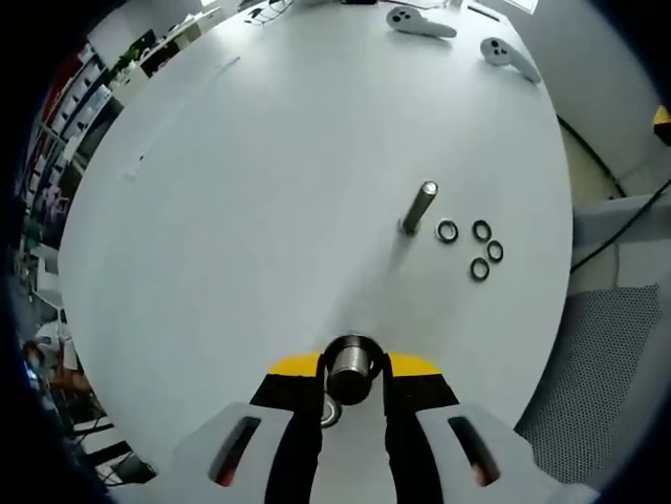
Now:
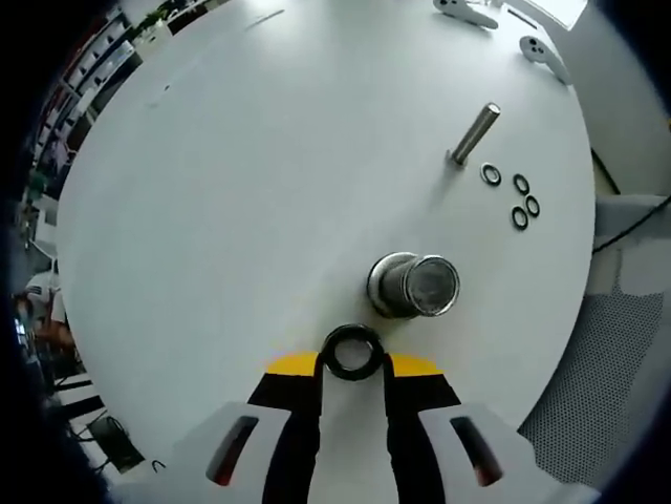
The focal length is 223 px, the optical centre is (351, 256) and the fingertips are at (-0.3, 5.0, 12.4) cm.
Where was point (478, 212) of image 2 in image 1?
[434, 273]
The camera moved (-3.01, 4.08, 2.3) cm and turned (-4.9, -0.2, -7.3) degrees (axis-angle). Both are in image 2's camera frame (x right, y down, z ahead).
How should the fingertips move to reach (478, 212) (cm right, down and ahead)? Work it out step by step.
In image 1: (434, 273)
Lens distortion: too large to triangulate
Estimated depth ≈ 14.1 cm
Right of the camera ≈ 9.3 cm
Down from the camera ≈ -3.2 cm
From the fingertips = (right, down, depth) - fingertips = (9.3, -3.2, 14.1) - (-0.3, 5.0, 12.4) = (9.6, -8.2, 1.7) cm
Between the fingers? no
